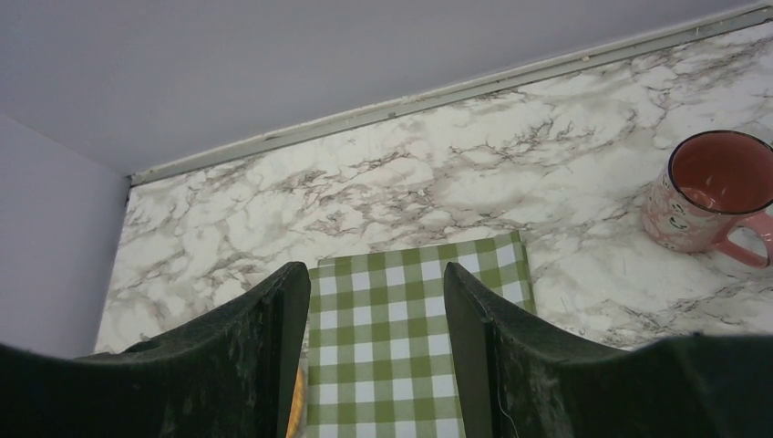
Prompt: If the pink mug at column 731, row 193 is the target, is a leftward correction in the camera view the wrong move?
Response: yes

Prompt: From the camera's view, to sweep the pink mug at column 731, row 193 away from the gripper, do you sweep to the right?
Response: yes

